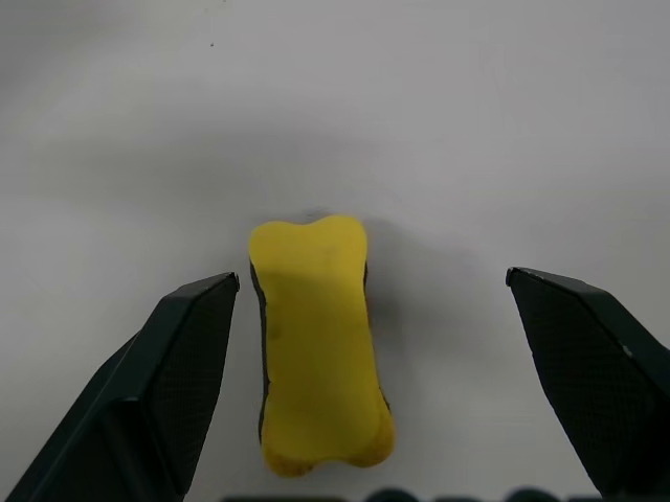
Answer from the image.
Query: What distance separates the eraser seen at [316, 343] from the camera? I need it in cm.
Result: 11.5
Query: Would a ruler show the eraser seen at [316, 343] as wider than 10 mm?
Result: yes
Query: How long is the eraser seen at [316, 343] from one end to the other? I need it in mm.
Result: 68
